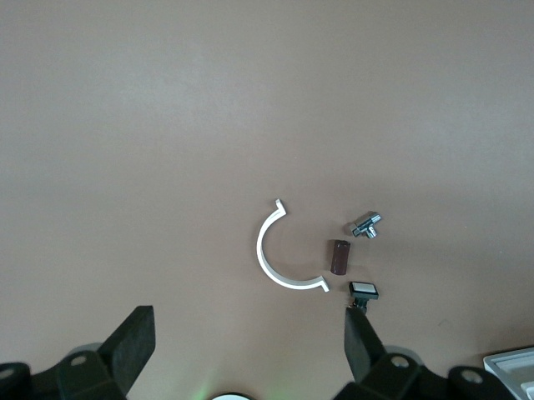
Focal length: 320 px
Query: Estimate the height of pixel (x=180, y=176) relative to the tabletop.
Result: ~0 mm
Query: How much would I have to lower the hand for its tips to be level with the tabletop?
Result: ~449 mm
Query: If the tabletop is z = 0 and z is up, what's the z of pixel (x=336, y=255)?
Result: ~19 mm
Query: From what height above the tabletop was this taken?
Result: ~597 mm
